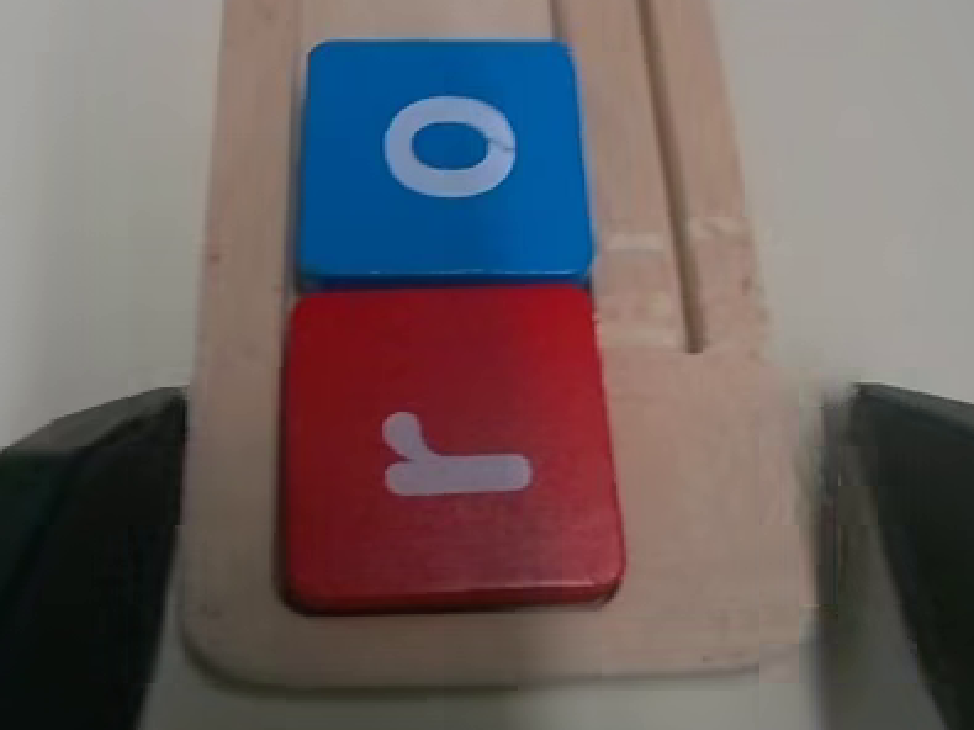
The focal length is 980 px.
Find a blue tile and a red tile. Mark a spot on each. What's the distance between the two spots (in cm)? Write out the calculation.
Blue tile: at (440, 144), depth ≈ 10.6 cm
Red tile: at (447, 420), depth ≈ 9.4 cm
Offset across the image ≈ 2.9 cm
Depth offset = 10.6 - 9.4 = 1.2 cm
Total distance = sqrt(offset across the image^2 + depth offset^2) = sqrt(2.9^2 + 1.2^2) = 3.1 cm
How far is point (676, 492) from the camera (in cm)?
9.6
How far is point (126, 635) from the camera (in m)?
0.086
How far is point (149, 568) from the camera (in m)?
0.091
